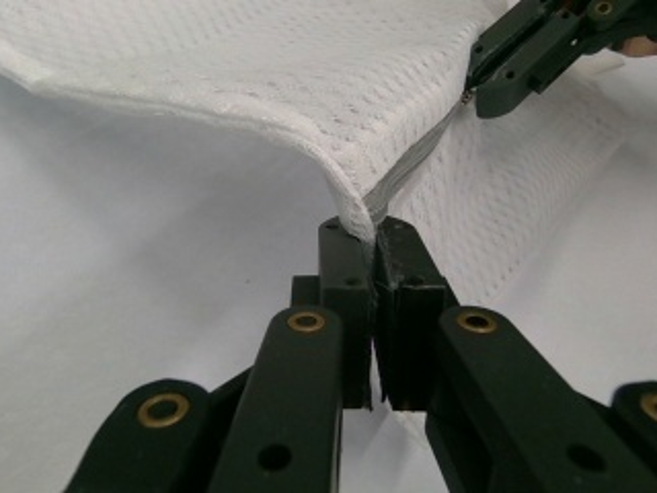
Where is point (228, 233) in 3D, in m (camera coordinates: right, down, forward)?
(-0.034, -0.005, 0.152)

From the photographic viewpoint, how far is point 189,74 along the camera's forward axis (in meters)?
0.160

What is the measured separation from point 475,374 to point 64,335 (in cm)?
11.0

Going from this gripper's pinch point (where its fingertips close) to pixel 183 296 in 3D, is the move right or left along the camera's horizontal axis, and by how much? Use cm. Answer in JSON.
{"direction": "left", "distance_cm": 5.2}

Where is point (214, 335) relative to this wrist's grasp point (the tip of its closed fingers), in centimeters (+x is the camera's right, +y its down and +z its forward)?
(-4.2, 2.5, 2.4)

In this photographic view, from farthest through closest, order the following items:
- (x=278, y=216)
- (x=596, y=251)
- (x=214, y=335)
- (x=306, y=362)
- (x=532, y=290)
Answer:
(x=596, y=251) → (x=532, y=290) → (x=278, y=216) → (x=214, y=335) → (x=306, y=362)

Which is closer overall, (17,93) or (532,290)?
(17,93)

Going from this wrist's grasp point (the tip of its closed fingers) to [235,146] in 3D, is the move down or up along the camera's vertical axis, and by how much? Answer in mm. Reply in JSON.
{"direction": "up", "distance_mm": 39}

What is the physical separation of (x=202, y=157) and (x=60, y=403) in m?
0.089

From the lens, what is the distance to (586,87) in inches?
11.46

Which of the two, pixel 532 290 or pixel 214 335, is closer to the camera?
pixel 214 335

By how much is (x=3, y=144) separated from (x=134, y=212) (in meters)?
0.044

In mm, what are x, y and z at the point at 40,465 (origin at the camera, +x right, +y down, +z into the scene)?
(-71, 53, 106)

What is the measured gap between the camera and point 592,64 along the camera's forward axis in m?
0.311

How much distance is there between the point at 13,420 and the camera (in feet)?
0.355

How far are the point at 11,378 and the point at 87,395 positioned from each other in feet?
0.062

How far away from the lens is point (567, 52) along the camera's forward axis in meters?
0.163

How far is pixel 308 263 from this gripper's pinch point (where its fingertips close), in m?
0.049

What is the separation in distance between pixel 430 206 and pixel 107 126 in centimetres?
12.3

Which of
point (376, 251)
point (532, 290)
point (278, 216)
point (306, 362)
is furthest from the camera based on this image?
point (532, 290)

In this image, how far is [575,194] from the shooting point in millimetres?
240

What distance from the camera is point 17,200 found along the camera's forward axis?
0.428 feet

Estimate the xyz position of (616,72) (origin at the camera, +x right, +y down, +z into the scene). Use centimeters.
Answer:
(20.4, -12.3, 31.8)

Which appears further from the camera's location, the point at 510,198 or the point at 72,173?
the point at 510,198

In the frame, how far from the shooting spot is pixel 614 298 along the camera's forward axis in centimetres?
21.8

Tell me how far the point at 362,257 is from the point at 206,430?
0.048 m

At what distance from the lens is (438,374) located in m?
0.078
